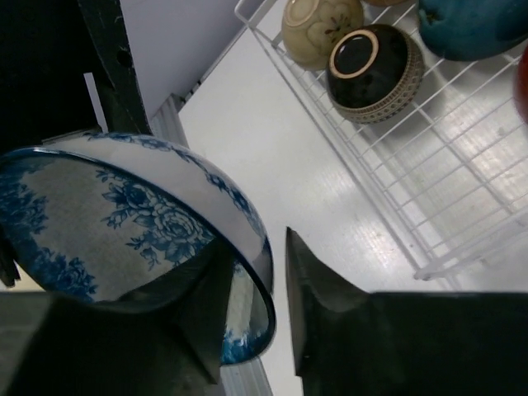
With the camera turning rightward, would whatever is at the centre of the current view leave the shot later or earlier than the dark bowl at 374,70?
earlier
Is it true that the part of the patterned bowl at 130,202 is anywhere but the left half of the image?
no
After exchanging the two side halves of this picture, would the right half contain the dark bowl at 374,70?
no
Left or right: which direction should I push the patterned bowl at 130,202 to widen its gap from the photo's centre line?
left
